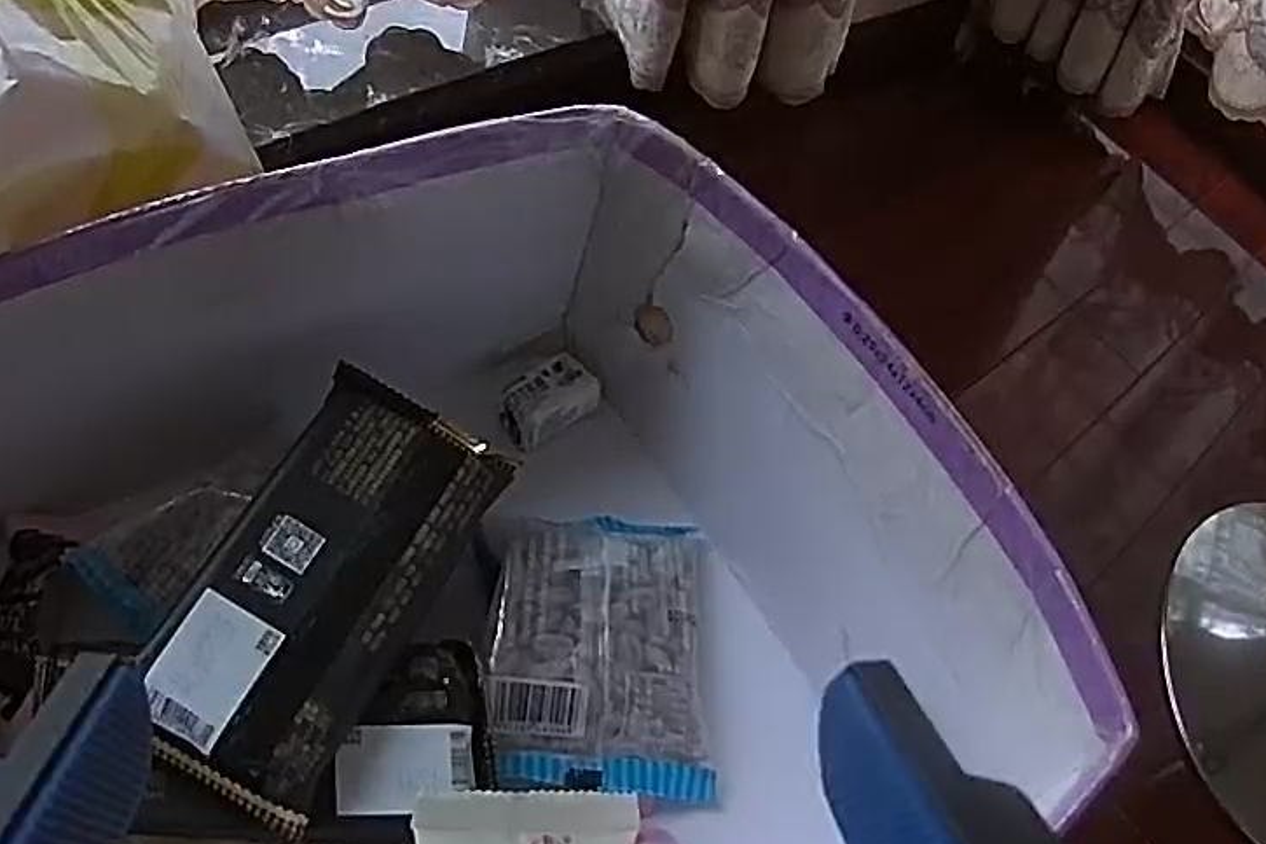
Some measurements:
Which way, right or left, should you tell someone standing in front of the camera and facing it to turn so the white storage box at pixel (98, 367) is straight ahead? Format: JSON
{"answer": "right"}
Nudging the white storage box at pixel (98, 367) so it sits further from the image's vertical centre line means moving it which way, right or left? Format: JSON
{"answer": "left"}
